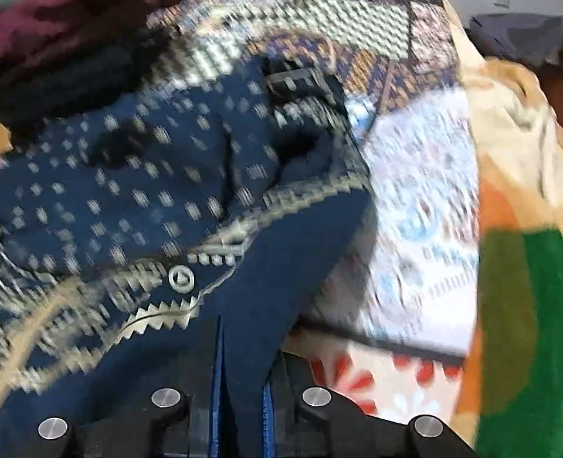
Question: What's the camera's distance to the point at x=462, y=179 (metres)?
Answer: It's roughly 0.198 metres from the lens.

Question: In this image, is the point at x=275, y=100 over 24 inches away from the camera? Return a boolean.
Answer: false

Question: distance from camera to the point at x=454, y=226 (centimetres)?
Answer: 17.2 centimetres from the camera.

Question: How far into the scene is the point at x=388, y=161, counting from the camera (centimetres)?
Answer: Its depth is about 24.3 centimetres.

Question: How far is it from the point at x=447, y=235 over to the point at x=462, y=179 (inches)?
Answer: Close to 2.0 inches.

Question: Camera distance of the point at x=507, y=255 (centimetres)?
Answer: I'd say 16.0 centimetres.

